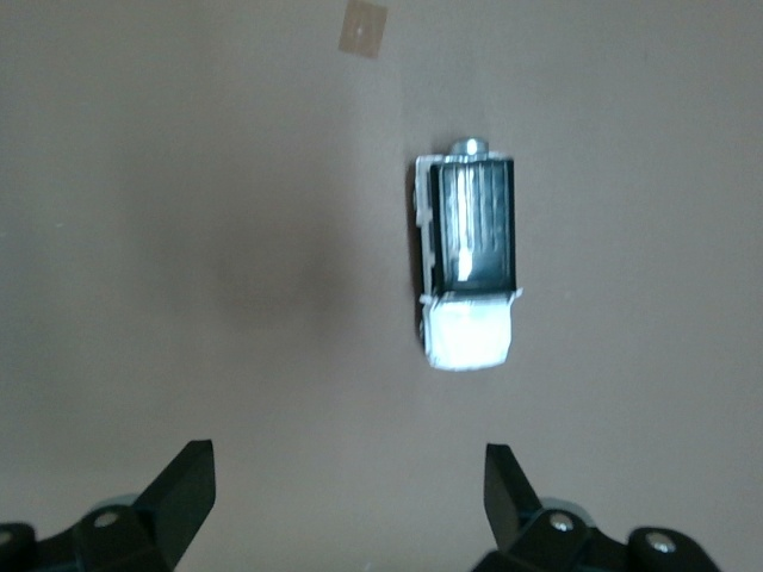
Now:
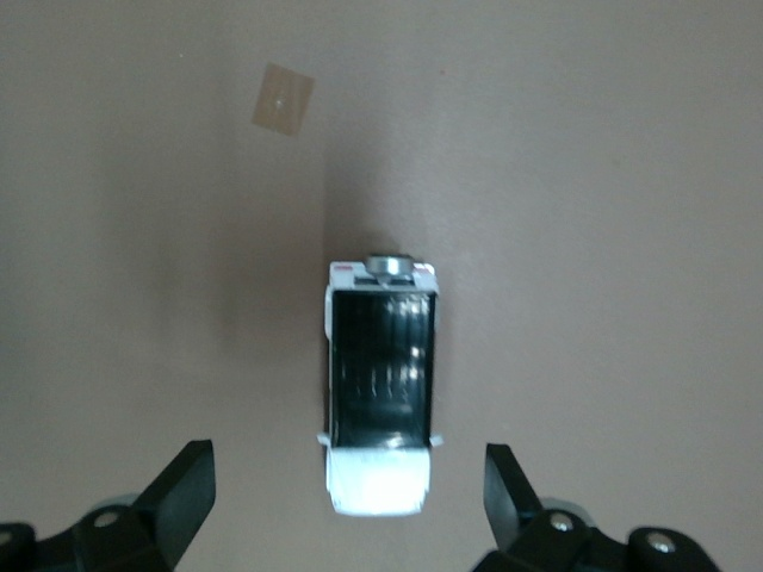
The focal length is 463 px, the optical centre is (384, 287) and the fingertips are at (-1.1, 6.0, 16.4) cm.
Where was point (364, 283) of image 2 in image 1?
[450, 160]
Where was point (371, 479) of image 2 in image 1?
[464, 330]
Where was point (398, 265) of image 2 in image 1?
[476, 147]
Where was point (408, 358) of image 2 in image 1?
[493, 219]
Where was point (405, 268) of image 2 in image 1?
[483, 149]
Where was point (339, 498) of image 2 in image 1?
[439, 356]
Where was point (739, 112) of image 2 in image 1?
out of view
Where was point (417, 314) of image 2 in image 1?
[499, 178]
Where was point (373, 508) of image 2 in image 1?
[464, 360]
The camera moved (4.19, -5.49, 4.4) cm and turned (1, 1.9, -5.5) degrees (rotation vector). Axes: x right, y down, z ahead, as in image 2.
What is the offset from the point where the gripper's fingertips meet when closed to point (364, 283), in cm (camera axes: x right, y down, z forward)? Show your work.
Same point in image 1: (450, 160)
Lens distortion: small
Without the rotation = (450, 160) rotated by (-1, -1.9, 5.5) degrees = (446, 175)
Parallax in y = 175 - 283 = -108 px
Pixels from centre = 175 - 287 = -112 px
Depth = (focal length * move down - pixels from centre * move ahead) / parallax = (463 * (-5.49) - (-112) * 4.4) / (-108) = (-2541.87 - (-492.8)) / (-108) = -2049.07 / (-108) = 19.0 cm
Right of the camera = (x - centre x) * depth / focal length = (364 - 384) * 19.0 / 463 = -0.8 cm
Down from the camera = (y - centre y) * depth / focal length = (283 - 287) * 19.0 / 463 = -0.2 cm
Offset = (right, down, depth) - fingertips = (-0.8, -0.2, 19.0) - (-1.1, 6.0, 16.4) = (0.3, -6.2, 2.6) cm
Is that point where the fingertips would close? no
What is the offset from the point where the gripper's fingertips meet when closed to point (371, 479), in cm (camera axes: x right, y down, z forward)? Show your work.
Same point in image 1: (464, 330)
Lens distortion: small
Without the rotation = (464, 330) rotated by (-1, -1.9, 5.5) degrees = (444, 345)
Parallax in y = 345 - 479 = -134 px
Pixels from centre = 345 - 287 = 58 px
Depth = (focal length * move down - pixels from centre * move ahead) / parallax = (463 * (-5.49) - 58 * 4.4) / (-134) = (-2541.87 - 255.2) / (-134) = -2797.07 / (-134) = 20.9 cm
Right of the camera = (x - centre x) * depth / focal length = (371 - 384) * 20.9 / 463 = -0.6 cm
Down from the camera = (y - centre y) * depth / focal length = (479 - 287) * 20.9 / 463 = 8.7 cm
Offset = (right, down, depth) - fingertips = (-0.6, 8.7, 20.9) - (-1.1, 6.0, 16.4) = (0.5, 2.7, 4.5) cm
Is that point where the fingertips would close? no
